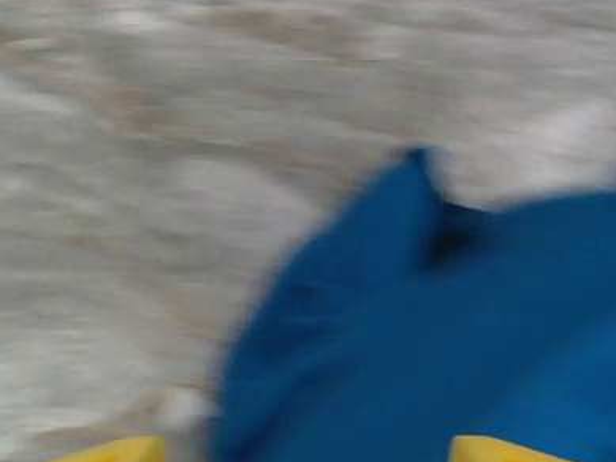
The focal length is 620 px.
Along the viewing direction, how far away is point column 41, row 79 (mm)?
316 millimetres
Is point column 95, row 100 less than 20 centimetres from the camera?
Nope
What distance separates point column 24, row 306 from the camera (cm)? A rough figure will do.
27 centimetres
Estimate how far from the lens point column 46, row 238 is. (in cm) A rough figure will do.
28 centimetres
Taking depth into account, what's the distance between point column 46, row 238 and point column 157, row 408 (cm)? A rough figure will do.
9 centimetres
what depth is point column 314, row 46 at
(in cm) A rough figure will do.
41 centimetres
